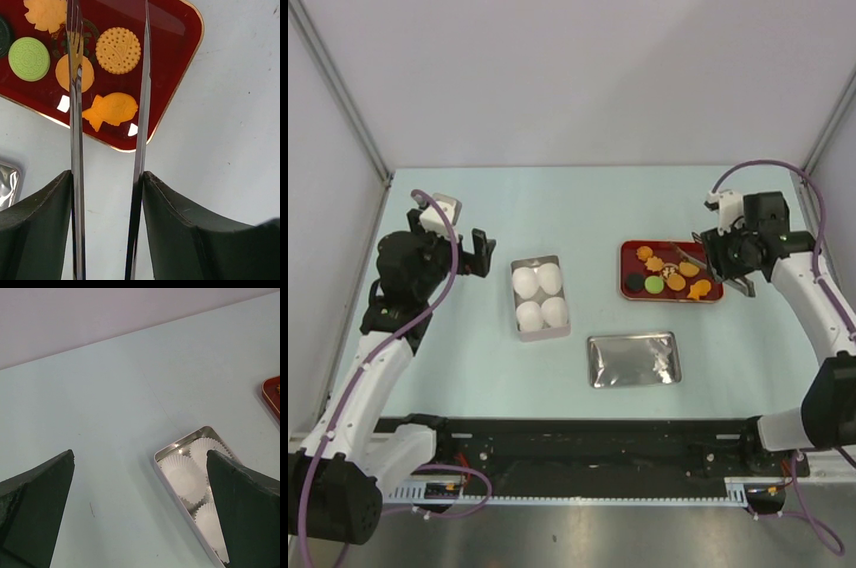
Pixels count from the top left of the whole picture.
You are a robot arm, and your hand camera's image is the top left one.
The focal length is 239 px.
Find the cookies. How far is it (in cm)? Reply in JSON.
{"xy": [118, 50], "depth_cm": 25.1}
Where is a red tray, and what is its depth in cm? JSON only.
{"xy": [169, 85], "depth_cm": 26.6}
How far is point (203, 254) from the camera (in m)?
0.054
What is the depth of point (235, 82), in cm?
27.2
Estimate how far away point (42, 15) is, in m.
0.241
